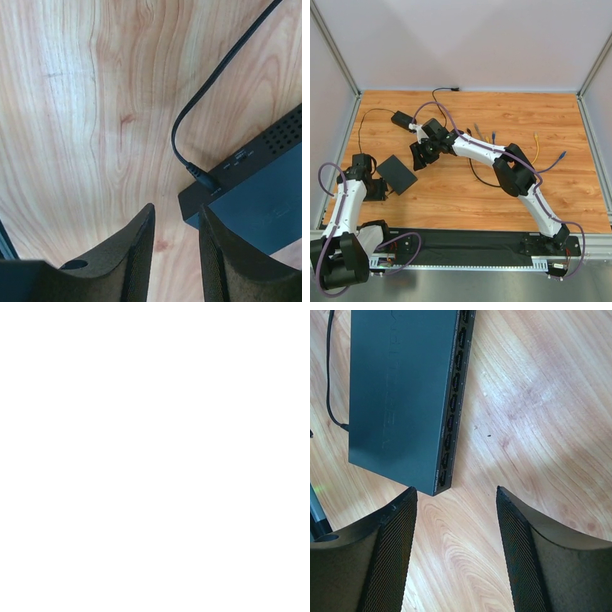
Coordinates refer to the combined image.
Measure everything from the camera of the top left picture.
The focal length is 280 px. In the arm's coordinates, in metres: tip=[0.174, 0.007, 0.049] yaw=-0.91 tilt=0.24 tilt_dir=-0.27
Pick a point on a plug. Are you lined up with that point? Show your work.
Plug: at (200, 176)
Spot straight below the gripper: (163, 160)
Offset right in the picture ≈ 0.021 m
Offset up in the picture ≈ -0.002 m
Picture right, in the arm's axes = (cos(yaw), sin(yaw)) = (cos(-0.91), sin(-0.91)) = (0.614, -0.790)
Picture up, in the arm's axes = (-sin(yaw), cos(yaw)) = (0.790, 0.614)
Move = offset right · picture right + offset up · picture up = 0.021 · (0.614, -0.790) + (-0.002) · (0.790, 0.614) = (0.011, -0.018) m
Target = tip + move = (0.174, 0.007) + (0.011, -0.018) = (0.185, -0.011) m
Length of the move = √(0.011² + (-0.018)²) = 0.021 m
Lined up (within 0.02 m)? 0.021 ≥ 0.02, so no
